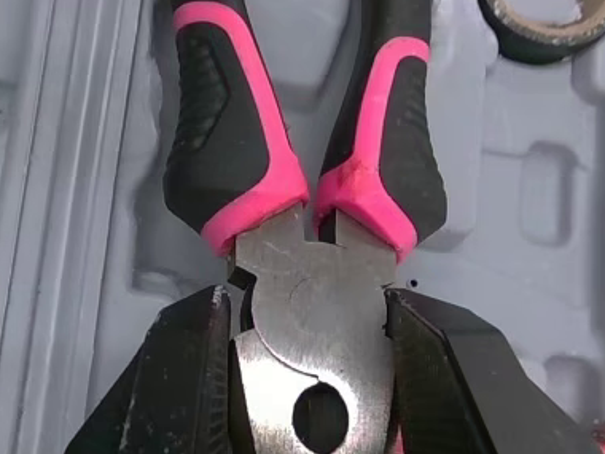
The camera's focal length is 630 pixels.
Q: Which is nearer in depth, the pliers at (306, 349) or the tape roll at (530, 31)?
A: Of the pliers at (306, 349) and the tape roll at (530, 31), the one in front from the camera's view is the pliers.
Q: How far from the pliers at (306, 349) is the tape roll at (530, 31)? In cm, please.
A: Measured point to point, the tape roll at (530, 31) and the pliers at (306, 349) are 9.4cm apart.
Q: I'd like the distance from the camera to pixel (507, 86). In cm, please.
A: From the viewpoint of this photo, pixel (507, 86) is 14.9cm away.
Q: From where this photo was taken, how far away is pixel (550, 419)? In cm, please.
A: The distance between the lens and pixel (550, 419) is 6.6cm.
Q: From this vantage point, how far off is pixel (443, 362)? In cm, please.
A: Along the camera's viewing axis, pixel (443, 362) is 7.5cm out.
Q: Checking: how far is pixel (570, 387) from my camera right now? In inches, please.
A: Pixel (570, 387) sits 5.5in from the camera.
